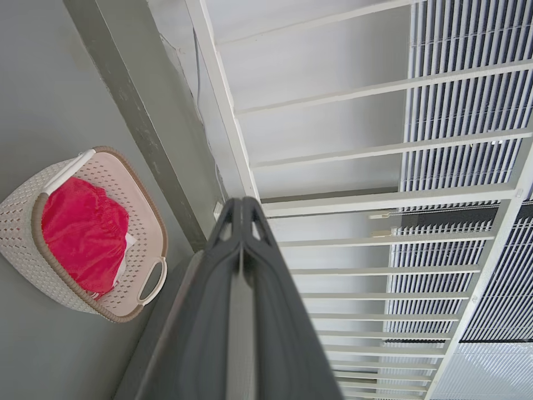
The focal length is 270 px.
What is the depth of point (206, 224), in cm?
98.8
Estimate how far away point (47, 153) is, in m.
0.511
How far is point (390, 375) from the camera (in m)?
1.474
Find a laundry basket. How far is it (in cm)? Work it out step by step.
Location: (99, 165)
Opposite edges: (38, 288), (143, 188)
Span in pixels = sqrt((143 - 38)^2 + (288 - 188)^2) = 145 px
True span ≈ 24.5 cm
Depth = focal length * true span / span in pixels = 270 * 24.5 / 145 = 45.6 cm
